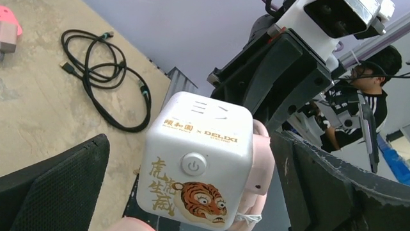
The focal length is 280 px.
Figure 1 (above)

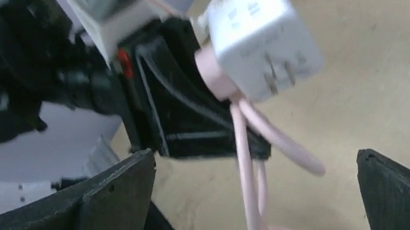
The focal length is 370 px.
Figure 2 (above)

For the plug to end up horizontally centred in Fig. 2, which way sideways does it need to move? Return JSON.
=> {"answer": "left"}
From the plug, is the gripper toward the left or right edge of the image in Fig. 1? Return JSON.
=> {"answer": "right"}
